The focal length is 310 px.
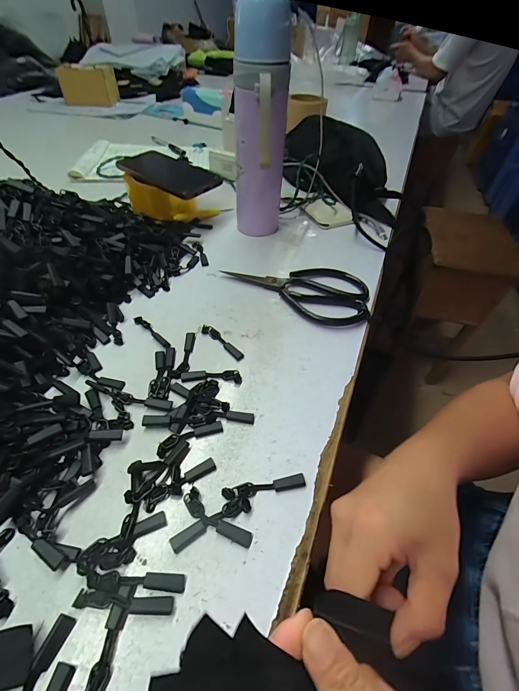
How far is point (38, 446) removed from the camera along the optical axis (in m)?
0.232

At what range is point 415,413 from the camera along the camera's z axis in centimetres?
130.9

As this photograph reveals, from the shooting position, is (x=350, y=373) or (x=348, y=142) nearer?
(x=350, y=373)

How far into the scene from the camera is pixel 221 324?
0.345 meters

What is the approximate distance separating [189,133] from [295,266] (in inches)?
26.11

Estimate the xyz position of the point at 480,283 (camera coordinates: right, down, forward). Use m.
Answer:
(0.637, -0.178, 0.894)

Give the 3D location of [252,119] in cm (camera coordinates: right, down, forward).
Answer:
(-0.8, -25.8, 35.3)

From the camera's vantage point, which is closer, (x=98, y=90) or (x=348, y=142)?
(x=348, y=142)

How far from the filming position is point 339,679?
0.440 feet

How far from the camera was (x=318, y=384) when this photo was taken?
0.980ft

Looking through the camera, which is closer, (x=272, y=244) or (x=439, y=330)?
(x=272, y=244)

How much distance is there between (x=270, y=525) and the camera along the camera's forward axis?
21.9 centimetres

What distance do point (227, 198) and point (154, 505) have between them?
54.3 cm

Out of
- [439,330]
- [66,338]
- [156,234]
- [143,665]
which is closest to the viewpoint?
[143,665]

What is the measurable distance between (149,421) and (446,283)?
3.150 feet

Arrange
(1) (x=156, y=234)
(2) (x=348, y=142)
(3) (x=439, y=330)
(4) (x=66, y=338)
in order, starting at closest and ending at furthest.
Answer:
1. (4) (x=66, y=338)
2. (1) (x=156, y=234)
3. (2) (x=348, y=142)
4. (3) (x=439, y=330)

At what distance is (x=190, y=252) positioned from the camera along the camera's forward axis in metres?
0.420

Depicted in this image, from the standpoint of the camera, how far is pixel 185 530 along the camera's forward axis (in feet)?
0.691

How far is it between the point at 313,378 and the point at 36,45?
2.704 m

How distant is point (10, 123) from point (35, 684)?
112.6 centimetres

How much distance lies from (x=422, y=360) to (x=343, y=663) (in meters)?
1.225

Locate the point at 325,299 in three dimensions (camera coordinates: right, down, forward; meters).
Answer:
(0.079, -0.055, 0.374)

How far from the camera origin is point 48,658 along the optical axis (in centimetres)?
17.0
